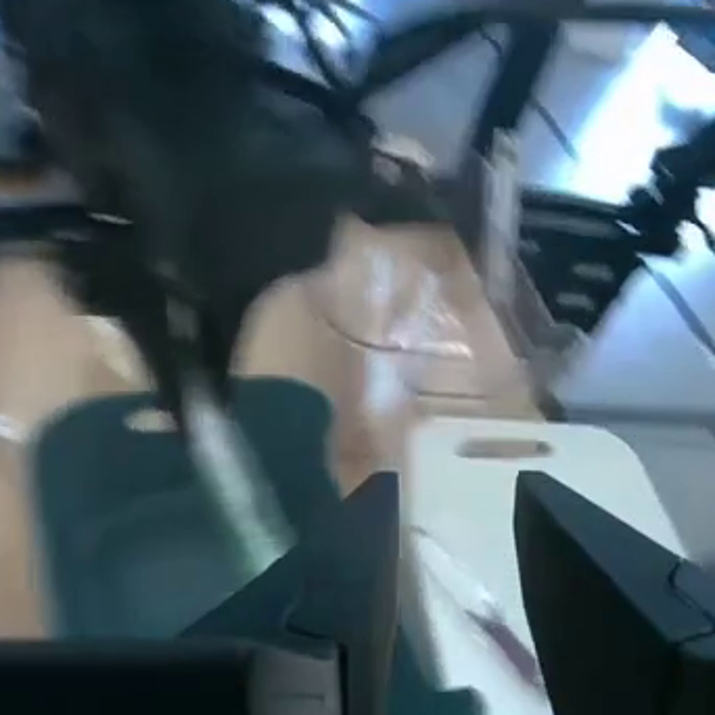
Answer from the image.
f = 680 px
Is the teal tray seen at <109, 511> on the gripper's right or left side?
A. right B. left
B
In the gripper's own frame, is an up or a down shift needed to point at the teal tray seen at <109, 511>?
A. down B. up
A
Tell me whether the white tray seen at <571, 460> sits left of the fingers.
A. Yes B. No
B
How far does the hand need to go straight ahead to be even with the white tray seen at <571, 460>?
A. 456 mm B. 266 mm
B
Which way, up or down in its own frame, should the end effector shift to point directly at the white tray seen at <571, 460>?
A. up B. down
B
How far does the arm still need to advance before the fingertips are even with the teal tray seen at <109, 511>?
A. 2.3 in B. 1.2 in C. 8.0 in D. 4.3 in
C
